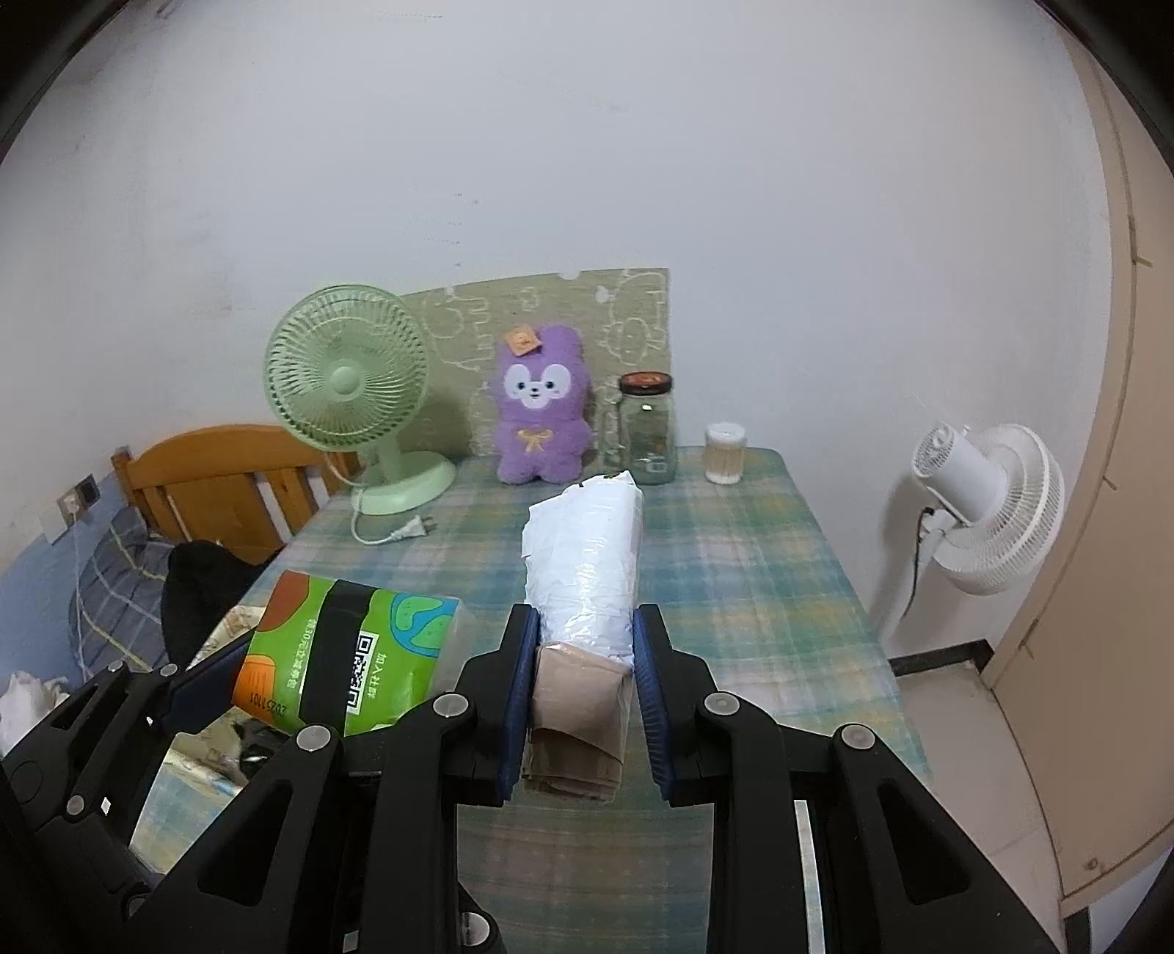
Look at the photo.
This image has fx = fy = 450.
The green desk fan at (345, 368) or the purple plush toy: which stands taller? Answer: green desk fan
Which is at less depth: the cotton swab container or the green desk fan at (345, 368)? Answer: green desk fan
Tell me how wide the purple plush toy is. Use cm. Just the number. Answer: 11.9
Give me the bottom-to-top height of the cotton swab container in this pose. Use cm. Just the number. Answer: 7.1
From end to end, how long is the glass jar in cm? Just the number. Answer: 15.1
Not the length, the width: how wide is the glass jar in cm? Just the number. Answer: 7.5
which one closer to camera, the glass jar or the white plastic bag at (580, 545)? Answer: white plastic bag
